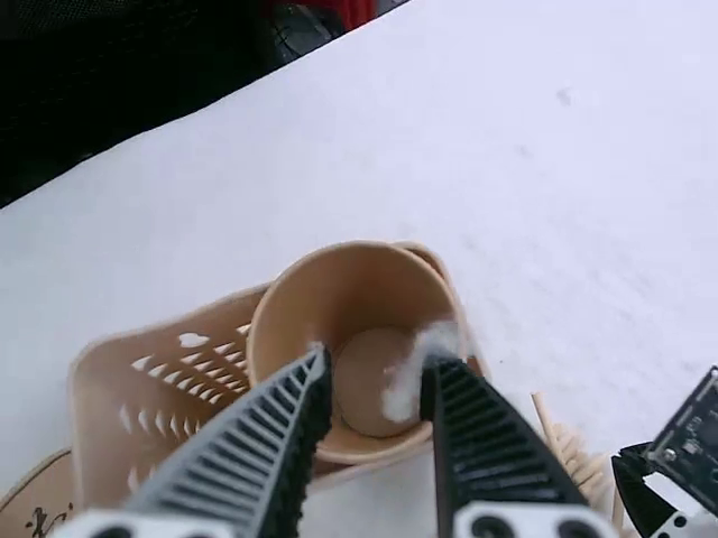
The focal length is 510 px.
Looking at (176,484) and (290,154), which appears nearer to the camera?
(176,484)

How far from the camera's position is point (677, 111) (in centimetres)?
35.4

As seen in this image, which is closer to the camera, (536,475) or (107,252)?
(536,475)

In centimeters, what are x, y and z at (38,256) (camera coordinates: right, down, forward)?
(-21.1, -0.5, 35.0)

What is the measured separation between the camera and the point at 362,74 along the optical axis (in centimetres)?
36.8

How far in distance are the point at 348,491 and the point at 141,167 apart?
0.254 metres

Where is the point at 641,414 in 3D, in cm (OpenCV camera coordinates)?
(17.6, 9.0, 30.6)

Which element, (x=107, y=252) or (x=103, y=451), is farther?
(x=107, y=252)

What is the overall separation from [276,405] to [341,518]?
8.56 inches

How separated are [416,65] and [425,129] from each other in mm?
51

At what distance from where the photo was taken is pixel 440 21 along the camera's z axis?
377 millimetres

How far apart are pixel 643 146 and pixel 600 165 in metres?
0.033

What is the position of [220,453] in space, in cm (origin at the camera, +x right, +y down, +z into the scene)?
(-2.4, 3.6, 9.6)

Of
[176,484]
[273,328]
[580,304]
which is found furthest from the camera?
[580,304]

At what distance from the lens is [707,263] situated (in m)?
0.328

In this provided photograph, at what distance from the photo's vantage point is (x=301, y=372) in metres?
0.127

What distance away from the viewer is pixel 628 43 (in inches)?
14.50

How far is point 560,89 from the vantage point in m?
0.361

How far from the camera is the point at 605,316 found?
32.1 centimetres

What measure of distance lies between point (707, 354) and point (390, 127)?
0.248m

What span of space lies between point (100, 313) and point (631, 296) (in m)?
0.345

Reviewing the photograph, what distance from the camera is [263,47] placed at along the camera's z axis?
57.2 cm

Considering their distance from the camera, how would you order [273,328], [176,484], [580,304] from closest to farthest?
[176,484] → [273,328] → [580,304]
